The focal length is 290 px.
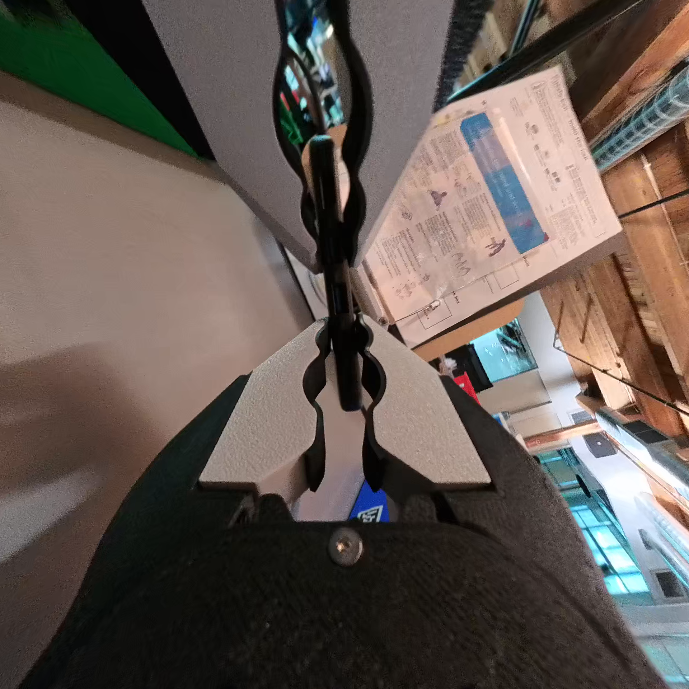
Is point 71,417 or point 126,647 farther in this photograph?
point 71,417

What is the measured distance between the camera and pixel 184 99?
0.07 metres

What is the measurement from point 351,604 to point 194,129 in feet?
0.34

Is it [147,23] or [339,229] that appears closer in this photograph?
[147,23]

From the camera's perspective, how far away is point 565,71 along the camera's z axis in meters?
3.58

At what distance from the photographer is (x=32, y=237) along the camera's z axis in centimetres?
15.5

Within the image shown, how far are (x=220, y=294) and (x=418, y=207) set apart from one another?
0.29 metres

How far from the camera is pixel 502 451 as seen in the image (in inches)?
2.76

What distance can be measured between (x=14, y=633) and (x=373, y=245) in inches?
15.61

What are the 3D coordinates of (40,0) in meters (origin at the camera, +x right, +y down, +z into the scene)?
(-0.100, -0.114, 0.095)

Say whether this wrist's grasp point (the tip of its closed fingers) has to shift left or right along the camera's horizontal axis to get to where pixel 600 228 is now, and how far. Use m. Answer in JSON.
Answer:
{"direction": "right", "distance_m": 0.415}

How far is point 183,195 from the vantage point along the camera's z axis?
284 millimetres

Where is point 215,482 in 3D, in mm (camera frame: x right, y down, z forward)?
(-28, 30, 63)

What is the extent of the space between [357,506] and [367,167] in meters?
0.33

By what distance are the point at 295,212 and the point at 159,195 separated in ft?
0.76

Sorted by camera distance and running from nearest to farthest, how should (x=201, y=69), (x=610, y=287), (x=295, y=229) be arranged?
(x=201, y=69), (x=295, y=229), (x=610, y=287)

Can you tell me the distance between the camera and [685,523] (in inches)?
192.11

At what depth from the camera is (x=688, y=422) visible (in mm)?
4059

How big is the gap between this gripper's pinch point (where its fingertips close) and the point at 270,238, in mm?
324

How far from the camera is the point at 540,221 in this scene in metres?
0.43

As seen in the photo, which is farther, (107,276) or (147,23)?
(107,276)

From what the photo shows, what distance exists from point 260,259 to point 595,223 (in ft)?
1.74

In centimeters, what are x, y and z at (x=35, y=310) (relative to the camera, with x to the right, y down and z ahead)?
(-15.4, -1.7, 14.4)

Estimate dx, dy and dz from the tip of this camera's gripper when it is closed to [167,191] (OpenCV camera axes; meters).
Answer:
(-0.162, -0.126, 0.112)

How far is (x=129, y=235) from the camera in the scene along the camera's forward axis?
0.21 m

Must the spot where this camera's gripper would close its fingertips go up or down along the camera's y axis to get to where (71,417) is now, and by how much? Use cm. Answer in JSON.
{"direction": "down", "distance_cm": 5.0}

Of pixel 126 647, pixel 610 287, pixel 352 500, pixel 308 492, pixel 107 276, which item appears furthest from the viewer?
pixel 610 287
